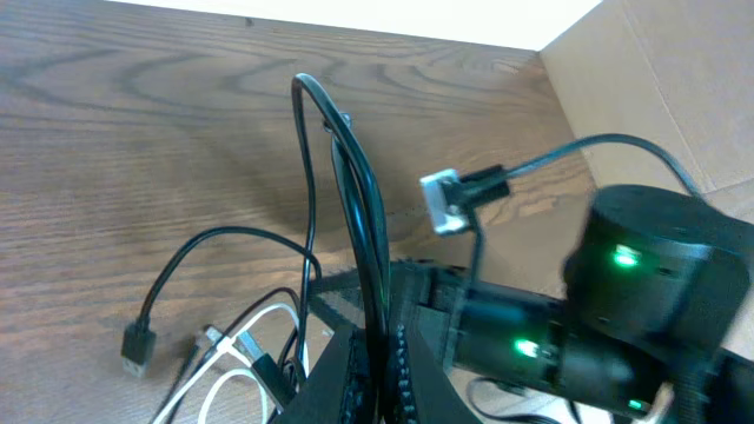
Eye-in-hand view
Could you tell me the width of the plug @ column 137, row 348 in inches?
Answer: 0.9 in.
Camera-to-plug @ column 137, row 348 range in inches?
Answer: 13.0 in.
